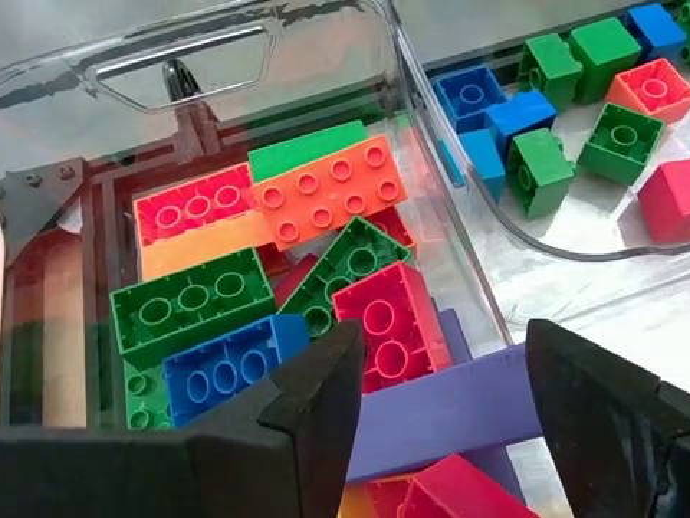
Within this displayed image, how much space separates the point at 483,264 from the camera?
9.39 inches

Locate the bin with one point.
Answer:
(407,87)

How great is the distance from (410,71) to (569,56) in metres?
0.136

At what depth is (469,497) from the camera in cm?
11.4

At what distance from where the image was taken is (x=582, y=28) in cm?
25.6

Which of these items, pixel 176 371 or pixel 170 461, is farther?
pixel 176 371

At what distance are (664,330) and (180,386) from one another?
0.739ft

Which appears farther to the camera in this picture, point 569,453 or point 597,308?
point 597,308

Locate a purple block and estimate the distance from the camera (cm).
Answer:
[450,407], 13.0 cm

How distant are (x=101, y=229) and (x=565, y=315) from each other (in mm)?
251

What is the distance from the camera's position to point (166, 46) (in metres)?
0.199

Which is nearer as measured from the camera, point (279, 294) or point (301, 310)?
point (301, 310)

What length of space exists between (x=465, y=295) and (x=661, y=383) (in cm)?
16.8

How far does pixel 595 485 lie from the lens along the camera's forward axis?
71mm

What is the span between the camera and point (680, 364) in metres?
0.205

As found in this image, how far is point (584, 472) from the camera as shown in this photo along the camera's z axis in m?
0.075

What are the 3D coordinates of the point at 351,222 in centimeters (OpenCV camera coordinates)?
(0.3, -1.6, 20.8)

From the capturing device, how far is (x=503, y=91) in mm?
275

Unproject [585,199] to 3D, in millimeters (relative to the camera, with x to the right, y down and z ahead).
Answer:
(133, -33, 245)
